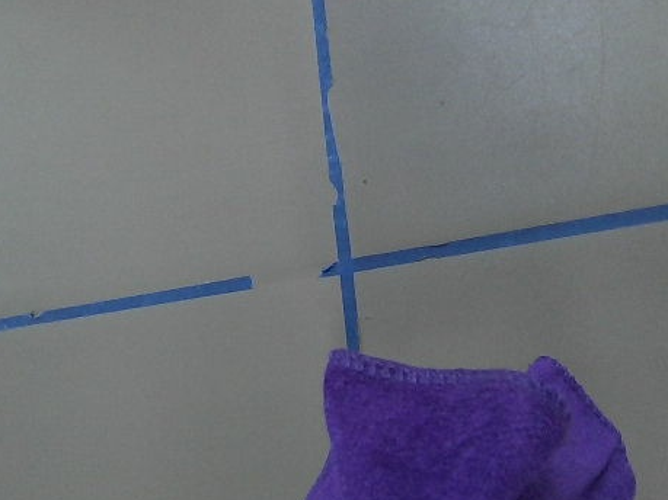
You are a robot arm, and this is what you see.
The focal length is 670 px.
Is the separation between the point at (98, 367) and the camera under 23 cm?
No
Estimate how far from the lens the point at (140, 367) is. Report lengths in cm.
50.5
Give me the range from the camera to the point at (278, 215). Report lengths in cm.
48.8
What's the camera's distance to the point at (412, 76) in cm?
47.3
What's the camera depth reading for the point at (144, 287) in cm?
51.4
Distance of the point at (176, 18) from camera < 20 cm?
No
